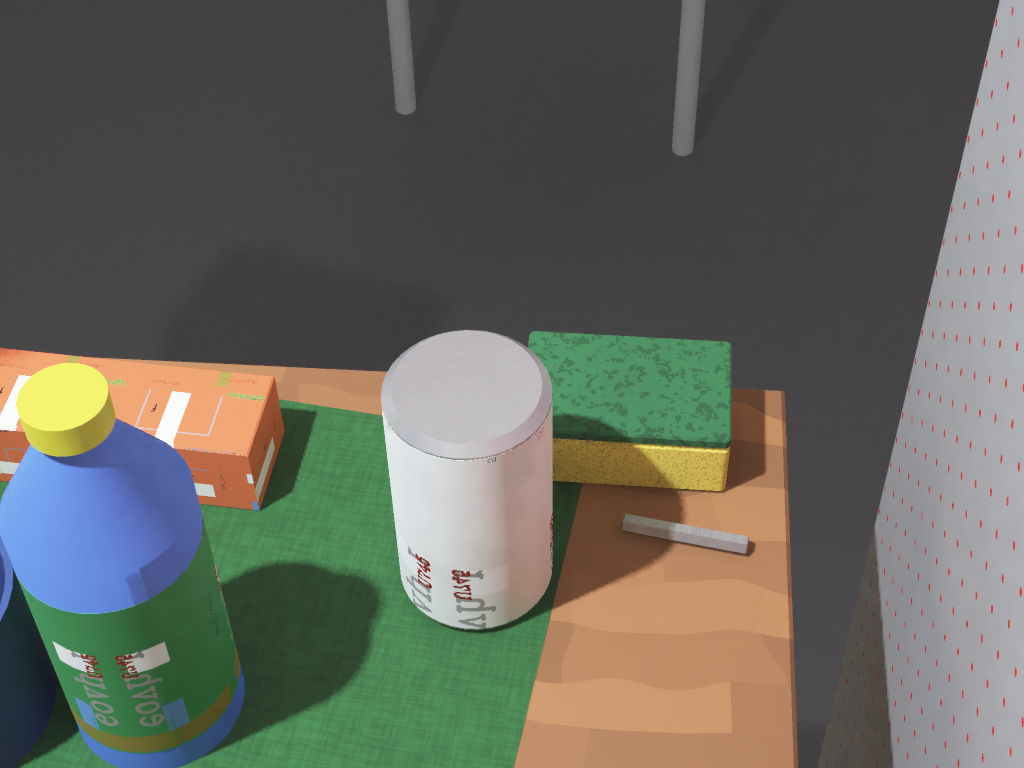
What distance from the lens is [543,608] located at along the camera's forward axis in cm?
72.0

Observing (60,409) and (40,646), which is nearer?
(60,409)

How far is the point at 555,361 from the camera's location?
0.765m

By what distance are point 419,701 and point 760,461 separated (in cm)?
19.7

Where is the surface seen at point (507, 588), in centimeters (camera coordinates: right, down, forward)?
(-0.2, 8.4, 69.2)

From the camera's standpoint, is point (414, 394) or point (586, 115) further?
point (586, 115)

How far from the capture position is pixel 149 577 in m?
0.584

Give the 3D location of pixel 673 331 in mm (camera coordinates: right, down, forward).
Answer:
(191, -62, 1993)

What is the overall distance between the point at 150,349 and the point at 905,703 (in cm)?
137.1

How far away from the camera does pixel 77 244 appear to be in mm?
2111

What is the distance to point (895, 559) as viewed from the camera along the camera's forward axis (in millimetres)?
820

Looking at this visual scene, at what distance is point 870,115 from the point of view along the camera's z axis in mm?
2252

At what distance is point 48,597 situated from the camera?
586mm

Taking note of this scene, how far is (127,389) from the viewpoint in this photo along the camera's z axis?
29.72 inches

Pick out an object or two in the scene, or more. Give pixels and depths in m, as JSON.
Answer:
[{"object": "sponge", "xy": [639, 409], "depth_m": 0.745}, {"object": "can", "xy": [471, 476], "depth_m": 0.632}]

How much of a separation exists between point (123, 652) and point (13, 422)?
0.177 m

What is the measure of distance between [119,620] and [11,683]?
0.085m

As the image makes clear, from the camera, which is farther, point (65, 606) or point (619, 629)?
point (619, 629)
